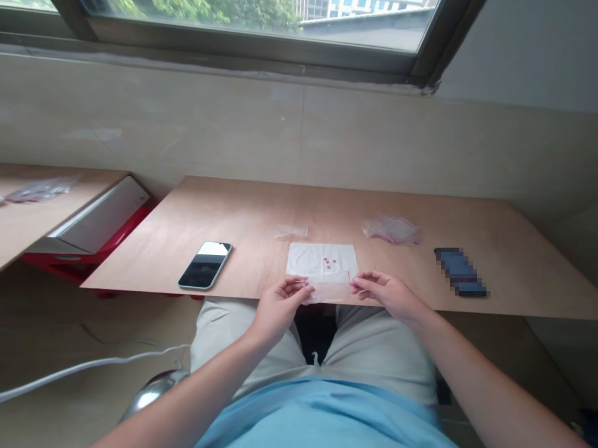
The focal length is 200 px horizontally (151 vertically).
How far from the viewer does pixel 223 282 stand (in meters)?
0.47

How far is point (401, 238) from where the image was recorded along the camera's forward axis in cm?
55.9

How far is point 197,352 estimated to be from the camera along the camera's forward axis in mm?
383

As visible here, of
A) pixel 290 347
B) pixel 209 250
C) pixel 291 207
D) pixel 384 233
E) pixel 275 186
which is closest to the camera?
pixel 290 347

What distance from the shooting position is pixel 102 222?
0.66 meters

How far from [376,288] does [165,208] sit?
643 millimetres

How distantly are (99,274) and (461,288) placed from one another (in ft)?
2.71

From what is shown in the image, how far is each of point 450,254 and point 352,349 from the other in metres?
0.40

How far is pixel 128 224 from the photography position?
762 millimetres

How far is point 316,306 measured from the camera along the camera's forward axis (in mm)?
995

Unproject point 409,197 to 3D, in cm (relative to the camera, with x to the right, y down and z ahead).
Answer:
(40.2, -12.9, 70.9)

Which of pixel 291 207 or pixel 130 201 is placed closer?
pixel 291 207

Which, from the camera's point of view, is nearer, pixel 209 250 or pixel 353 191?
pixel 209 250

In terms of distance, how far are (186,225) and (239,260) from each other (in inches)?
8.68

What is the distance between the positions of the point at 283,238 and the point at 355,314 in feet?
1.01

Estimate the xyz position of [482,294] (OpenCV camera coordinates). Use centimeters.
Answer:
(43.4, 22.1, 44.3)

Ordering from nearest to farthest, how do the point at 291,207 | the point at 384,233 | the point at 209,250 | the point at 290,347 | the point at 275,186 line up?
the point at 290,347
the point at 209,250
the point at 384,233
the point at 291,207
the point at 275,186

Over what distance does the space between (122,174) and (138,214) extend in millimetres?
186

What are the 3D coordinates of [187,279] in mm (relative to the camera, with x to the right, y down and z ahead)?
(-243, 161, 465)

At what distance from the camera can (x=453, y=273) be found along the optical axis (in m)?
0.47

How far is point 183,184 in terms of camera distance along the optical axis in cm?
73.2

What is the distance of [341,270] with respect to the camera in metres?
0.48
